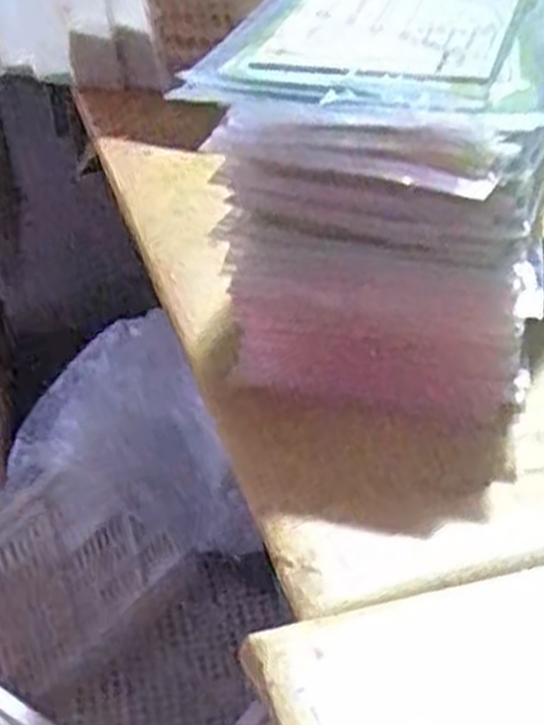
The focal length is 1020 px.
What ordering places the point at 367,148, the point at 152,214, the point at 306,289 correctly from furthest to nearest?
1. the point at 152,214
2. the point at 306,289
3. the point at 367,148

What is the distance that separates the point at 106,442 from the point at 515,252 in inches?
31.04

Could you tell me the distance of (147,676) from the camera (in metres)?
1.380

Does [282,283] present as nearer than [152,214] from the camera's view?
Yes

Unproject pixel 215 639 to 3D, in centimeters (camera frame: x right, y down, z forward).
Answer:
(-7.7, 38.1, 138.8)

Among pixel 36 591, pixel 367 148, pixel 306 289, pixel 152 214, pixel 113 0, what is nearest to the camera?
pixel 367 148

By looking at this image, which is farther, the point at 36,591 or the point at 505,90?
the point at 36,591

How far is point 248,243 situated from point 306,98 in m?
0.088

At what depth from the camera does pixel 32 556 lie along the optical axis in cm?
130.8

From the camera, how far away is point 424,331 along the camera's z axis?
58.7 centimetres

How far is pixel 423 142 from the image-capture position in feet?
1.748

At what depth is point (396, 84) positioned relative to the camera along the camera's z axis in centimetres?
54.5

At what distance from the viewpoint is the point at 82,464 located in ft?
4.126

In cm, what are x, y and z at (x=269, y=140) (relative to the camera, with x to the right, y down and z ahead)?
(-0.2, -11.5, 54.0)

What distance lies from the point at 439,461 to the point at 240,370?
130 millimetres

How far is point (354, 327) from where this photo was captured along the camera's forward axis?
1.969 feet

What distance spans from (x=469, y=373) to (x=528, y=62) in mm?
170

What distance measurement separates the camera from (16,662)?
1.342 m

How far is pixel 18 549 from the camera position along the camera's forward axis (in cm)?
127.8

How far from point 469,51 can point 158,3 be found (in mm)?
490

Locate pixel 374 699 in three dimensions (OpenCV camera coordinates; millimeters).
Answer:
(43, 143, 430)

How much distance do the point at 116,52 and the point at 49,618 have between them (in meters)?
0.733

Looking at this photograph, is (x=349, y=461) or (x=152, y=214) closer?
(x=349, y=461)
